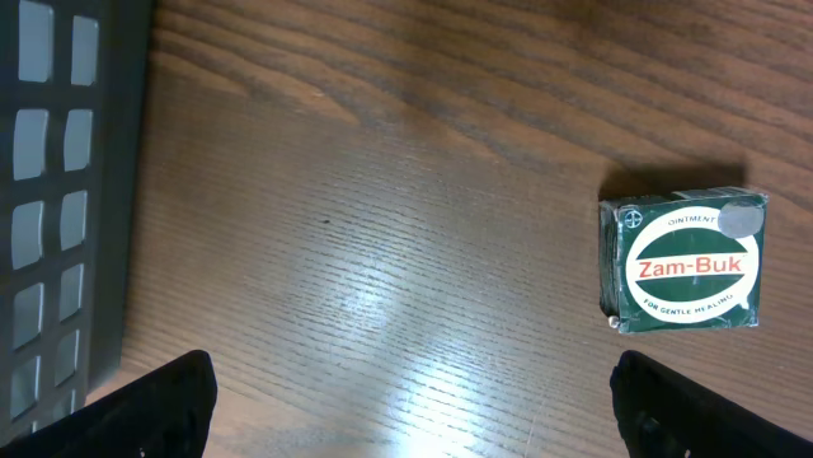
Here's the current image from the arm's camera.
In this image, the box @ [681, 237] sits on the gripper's right.
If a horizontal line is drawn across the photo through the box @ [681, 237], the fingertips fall below it.
